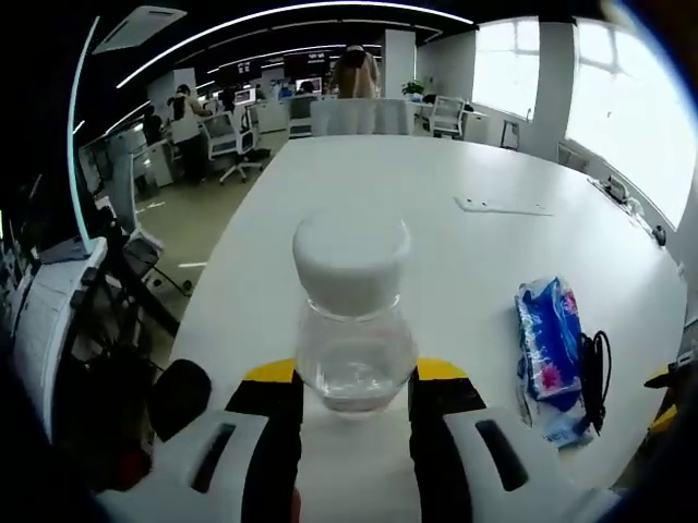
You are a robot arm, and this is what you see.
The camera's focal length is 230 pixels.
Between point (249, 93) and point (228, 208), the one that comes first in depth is point (228, 208).
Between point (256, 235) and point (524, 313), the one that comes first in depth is point (524, 313).
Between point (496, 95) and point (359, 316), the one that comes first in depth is point (359, 316).
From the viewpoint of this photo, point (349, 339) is 76mm away.
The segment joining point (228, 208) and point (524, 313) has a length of 2303mm.
